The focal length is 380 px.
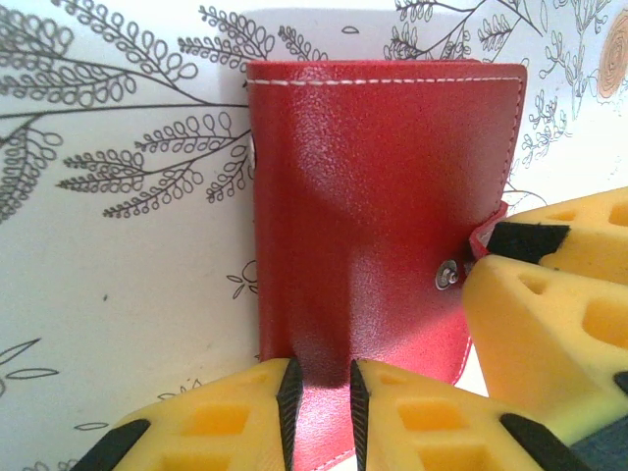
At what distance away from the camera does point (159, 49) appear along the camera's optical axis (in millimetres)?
62

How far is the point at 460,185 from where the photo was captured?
0.103 meters

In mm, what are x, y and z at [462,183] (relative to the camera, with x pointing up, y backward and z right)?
(14, -103, 39)

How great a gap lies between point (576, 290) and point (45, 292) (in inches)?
3.76

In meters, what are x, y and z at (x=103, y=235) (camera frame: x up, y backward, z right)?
(0.000, -0.066, -0.037)

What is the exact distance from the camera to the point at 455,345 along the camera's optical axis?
134 millimetres

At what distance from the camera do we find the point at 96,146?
0.200 feet

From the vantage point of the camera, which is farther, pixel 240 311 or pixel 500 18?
pixel 500 18

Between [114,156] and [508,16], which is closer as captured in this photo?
[114,156]

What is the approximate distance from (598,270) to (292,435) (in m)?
0.079

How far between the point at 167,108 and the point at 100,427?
6.4 centimetres

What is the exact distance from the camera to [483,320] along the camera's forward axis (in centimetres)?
8.7

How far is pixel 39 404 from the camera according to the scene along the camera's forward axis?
0.221 ft

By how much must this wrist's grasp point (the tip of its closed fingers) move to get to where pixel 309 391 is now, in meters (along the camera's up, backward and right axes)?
(-0.005, -0.004, -0.004)

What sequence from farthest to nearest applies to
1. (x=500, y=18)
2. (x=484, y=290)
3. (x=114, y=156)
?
(x=500, y=18) → (x=484, y=290) → (x=114, y=156)

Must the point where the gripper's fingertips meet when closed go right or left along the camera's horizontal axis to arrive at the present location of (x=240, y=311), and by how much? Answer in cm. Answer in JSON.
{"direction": "left", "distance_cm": 2.0}

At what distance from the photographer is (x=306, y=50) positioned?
79mm

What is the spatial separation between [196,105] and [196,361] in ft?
0.179

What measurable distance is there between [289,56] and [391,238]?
4.7 centimetres

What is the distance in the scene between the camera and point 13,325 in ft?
0.201

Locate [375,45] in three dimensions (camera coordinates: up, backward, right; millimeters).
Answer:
(45, -90, 14)

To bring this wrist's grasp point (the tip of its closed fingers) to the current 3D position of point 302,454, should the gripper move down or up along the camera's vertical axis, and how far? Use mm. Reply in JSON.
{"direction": "down", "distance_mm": 28}

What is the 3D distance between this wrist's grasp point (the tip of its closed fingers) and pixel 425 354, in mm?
44

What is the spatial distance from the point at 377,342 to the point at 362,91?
0.066 m

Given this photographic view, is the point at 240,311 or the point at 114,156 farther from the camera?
the point at 240,311

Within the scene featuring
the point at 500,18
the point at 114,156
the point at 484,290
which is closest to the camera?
the point at 114,156

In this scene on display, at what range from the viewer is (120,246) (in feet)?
0.223
